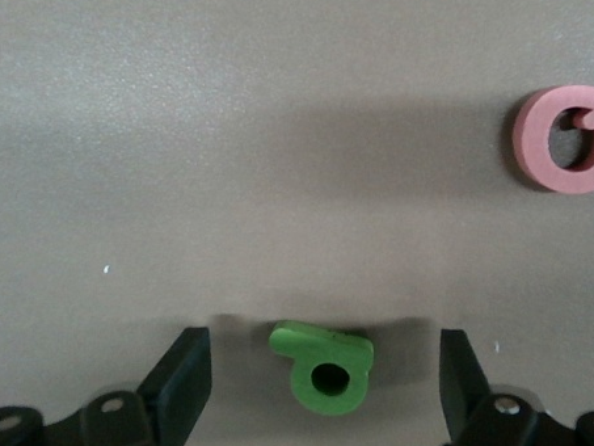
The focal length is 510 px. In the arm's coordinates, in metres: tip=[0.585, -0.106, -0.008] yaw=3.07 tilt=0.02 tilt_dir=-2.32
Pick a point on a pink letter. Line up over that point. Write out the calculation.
Pink letter: pixel (574, 139)
Going straight down, the gripper lands at: (323, 366)
Error right in the image ≈ 0.079 m
Error up in the image ≈ 0.072 m
Image right, in the arm's axes = (cos(yaw), sin(yaw)) = (cos(3.07), sin(3.07)) = (-0.997, 0.072)
Image up, in the arm's axes = (-sin(yaw), cos(yaw)) = (-0.072, -0.997)
Move = error right * image right + error up * image up = 0.079 * (-0.997, 0.072) + 0.072 * (-0.072, -0.997) = (-0.084, -0.066) m
New position = tip + move = (0.585, -0.106) + (-0.084, -0.066) = (0.501, -0.172) m
Distance to move = sqrt((-0.084)^2 + (-0.066)^2) = 0.107 m
Lined up before the move (within 0.02 m)? 0.107 >= 0.02, so no
